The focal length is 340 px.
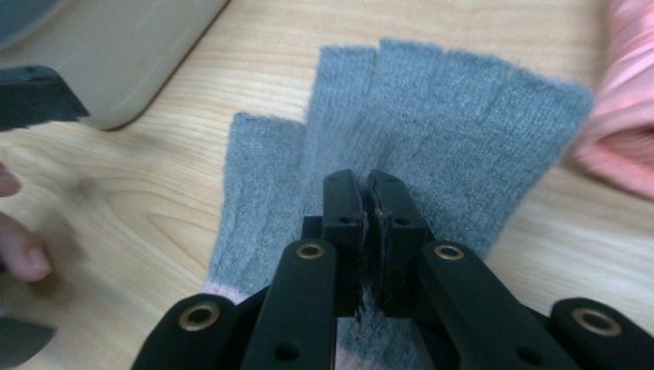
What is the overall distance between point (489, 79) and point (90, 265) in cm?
20.5

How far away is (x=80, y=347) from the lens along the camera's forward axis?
156 millimetres

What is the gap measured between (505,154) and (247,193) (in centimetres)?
7.9

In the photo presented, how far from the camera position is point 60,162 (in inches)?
8.85

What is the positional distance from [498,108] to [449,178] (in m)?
0.022

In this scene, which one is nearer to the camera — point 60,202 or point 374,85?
point 374,85

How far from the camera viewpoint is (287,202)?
10.8cm

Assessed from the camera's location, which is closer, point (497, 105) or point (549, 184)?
point (497, 105)

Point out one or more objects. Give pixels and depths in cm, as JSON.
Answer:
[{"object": "grey fingerless glove", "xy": [432, 130], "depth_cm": 9.3}]

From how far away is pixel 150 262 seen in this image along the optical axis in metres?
0.168

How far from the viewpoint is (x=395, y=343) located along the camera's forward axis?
0.085m

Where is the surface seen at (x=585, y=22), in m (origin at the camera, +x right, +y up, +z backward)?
(0.130, 0.082, -0.167)

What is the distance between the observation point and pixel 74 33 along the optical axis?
0.173 m

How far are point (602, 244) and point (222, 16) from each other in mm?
270

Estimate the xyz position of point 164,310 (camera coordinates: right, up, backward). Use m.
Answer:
(-0.075, -0.058, -0.154)

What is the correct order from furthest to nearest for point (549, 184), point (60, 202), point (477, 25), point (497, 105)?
1. point (60, 202)
2. point (477, 25)
3. point (549, 184)
4. point (497, 105)

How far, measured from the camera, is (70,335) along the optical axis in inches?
6.35

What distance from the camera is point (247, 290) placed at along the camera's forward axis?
10.6 centimetres
